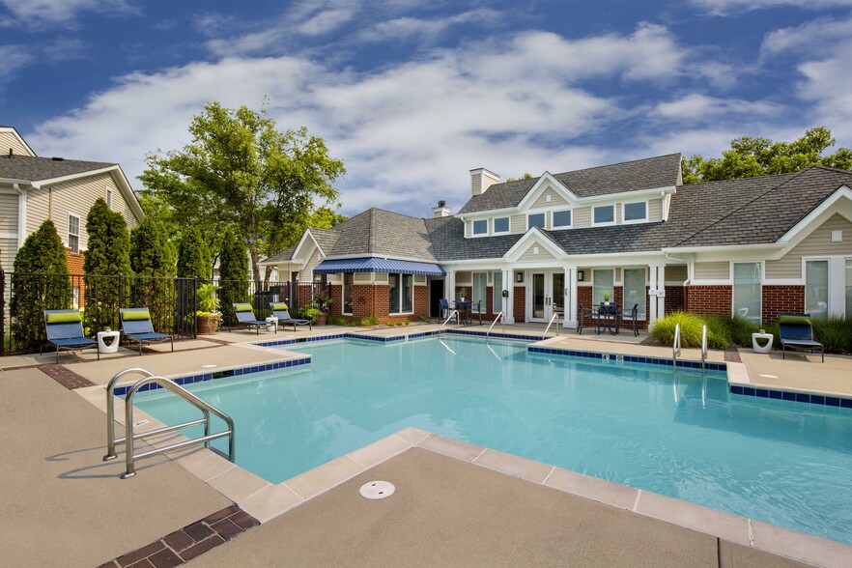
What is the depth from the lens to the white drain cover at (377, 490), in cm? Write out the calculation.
Edges: (359, 490), (395, 490)
Real span across the view ≈ 34.8 cm
Span in the image = 395 - 359 = 36 px
Focal length ≈ 400 px
Distance from the camera = focal length · real span / span in the image = 400 · 34.8 / 36 = 386.7 cm
